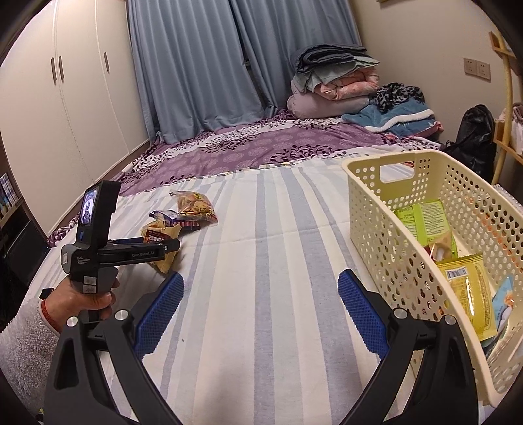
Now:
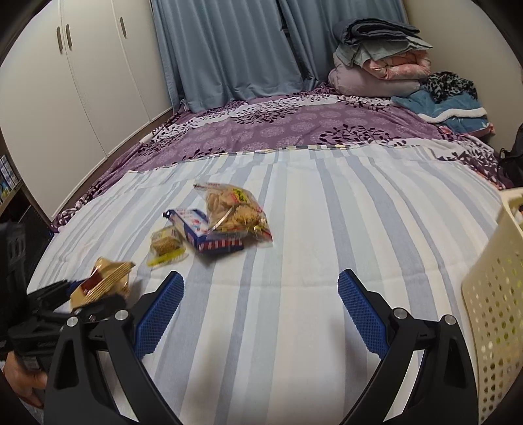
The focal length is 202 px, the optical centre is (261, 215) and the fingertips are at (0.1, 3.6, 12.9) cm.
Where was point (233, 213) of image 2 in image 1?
[192, 205]
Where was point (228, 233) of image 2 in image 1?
[189, 217]
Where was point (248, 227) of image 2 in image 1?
[201, 213]
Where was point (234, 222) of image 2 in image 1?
[192, 210]
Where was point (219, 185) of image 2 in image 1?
[185, 192]
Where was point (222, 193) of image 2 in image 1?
[186, 195]
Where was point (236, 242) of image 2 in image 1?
[195, 224]
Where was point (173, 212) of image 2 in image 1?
[157, 211]
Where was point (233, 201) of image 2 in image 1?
[193, 199]
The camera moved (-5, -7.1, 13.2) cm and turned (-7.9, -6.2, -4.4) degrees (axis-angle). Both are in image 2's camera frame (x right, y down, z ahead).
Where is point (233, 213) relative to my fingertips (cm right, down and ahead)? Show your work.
Match in image 1: (192, 205)
Lens distortion: small
Corrected for the turn = (192, 205) rotated by (7.9, 6.2, 4.4) degrees = (217, 173)
Disparity in y = 173 - 213 = -40 px
Pixels from centre = 173 - 215 = -42 px
Depth = (focal length × move down - pixels from centre × move ahead) / disparity = (202 × (-7.1) - (-42) × 13.2) / (-40) = (-1434.2 - (-554.4)) / (-40) = -879.8 / (-40) = 22.0 cm
Right of the camera = (x - centre x) × depth / focal length = (233 - 261) × 22.0 / 202 = -3.0 cm
Down from the camera = (y - centre y) × depth / focal length = (213 - 215) × 22.0 / 202 = -0.2 cm
From the fingertips = (right, down, depth) - fingertips = (-3.0, -0.2, 22.0) - (0.1, 3.6, 12.9) = (-3.1, -3.8, 9.1) cm
Between the fingers? no
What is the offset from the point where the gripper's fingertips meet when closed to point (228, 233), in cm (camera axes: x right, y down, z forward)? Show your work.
Match in image 1: (189, 217)
Lens distortion: small
Corrected for the turn = (189, 217) rotated by (7.9, 6.2, 4.4) degrees = (213, 185)
Disparity in y = 185 - 233 = -48 px
Pixels from centre = 185 - 215 = -30 px
Depth = (focal length × move down - pixels from centre × move ahead) / disparity = (202 × (-7.1) - (-30) × 13.2) / (-48) = (-1434.2 - (-396)) / (-48) = -1038.2 / (-48) = 21.6 cm
Right of the camera = (x - centre x) × depth / focal length = (228 - 261) × 21.6 / 202 = -3.5 cm
Down from the camera = (y - centre y) × depth / focal length = (233 - 215) × 21.6 / 202 = 1.9 cm
From the fingertips = (right, down, depth) - fingertips = (-3.5, 1.9, 21.6) - (0.1, 3.6, 12.9) = (-3.6, -1.7, 8.7) cm
Between the fingers? no
